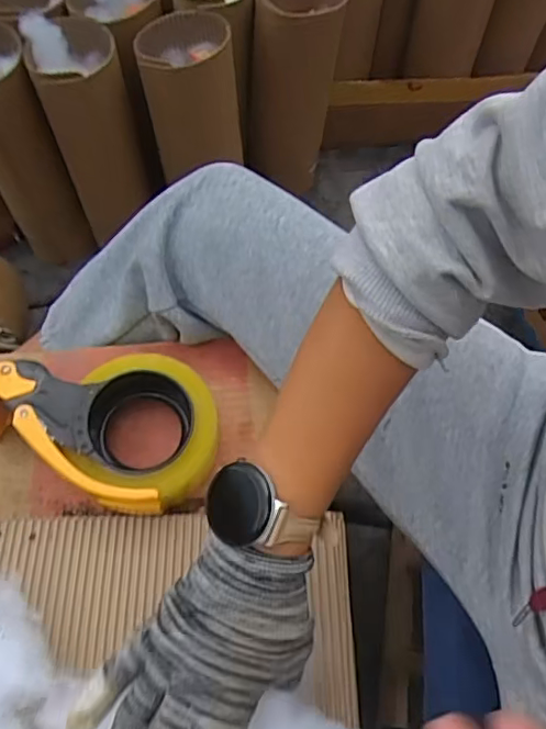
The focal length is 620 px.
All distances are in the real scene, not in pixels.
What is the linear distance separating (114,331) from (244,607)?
281mm

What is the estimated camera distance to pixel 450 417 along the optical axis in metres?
0.441

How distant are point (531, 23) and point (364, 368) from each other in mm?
783

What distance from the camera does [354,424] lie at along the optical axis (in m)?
0.324

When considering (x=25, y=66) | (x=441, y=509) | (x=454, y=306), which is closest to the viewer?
(x=454, y=306)

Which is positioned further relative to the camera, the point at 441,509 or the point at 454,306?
the point at 441,509

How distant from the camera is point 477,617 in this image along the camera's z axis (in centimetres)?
42.3

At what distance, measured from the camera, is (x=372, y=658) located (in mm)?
625

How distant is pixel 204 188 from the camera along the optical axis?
1.567 feet

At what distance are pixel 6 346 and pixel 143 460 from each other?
0.262m

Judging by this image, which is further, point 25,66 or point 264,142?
point 264,142

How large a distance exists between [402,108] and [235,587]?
2.581 ft

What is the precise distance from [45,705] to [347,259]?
0.977ft

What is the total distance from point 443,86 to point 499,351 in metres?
0.582

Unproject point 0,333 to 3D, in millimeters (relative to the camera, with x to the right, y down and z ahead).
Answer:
(-291, -34, 671)

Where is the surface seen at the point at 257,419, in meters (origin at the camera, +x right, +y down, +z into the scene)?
(-0.012, 0.045, 0.512)

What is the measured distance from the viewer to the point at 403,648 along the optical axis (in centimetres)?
63.2

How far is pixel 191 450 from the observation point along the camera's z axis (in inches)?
17.99

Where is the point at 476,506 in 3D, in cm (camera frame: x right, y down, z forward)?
(13.7, 9.6, 42.3)

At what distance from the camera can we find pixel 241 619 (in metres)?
0.323

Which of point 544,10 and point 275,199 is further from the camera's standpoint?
point 544,10

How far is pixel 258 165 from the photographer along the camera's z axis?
0.980 m

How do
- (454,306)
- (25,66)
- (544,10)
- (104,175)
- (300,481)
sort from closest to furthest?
(454,306), (300,481), (25,66), (104,175), (544,10)
